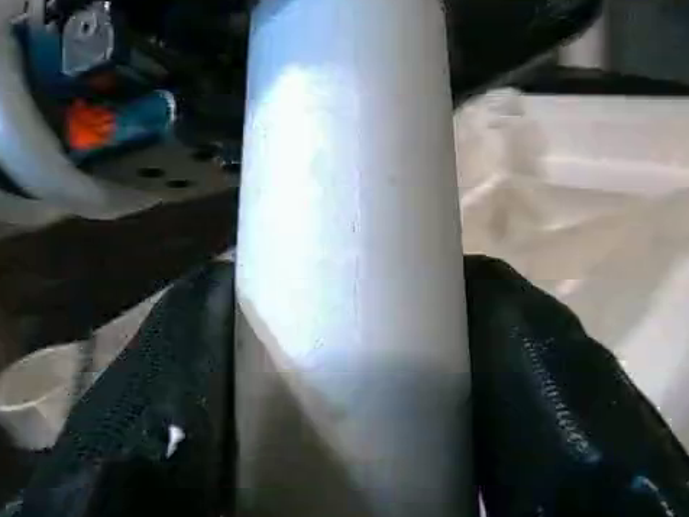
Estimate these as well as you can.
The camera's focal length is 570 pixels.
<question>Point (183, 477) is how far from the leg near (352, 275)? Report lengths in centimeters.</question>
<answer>distance from the leg near (352, 275) to point (183, 477) is roughly 3 cm</answer>
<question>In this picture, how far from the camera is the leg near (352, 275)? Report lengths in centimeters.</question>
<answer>The z-distance from the camera to the leg near (352, 275) is 8 cm.</answer>
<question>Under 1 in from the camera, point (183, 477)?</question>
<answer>nope</answer>
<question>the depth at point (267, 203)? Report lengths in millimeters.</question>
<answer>Along the camera's viewing axis, point (267, 203) is 92 mm out.</answer>
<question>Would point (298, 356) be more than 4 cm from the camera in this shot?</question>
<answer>yep</answer>
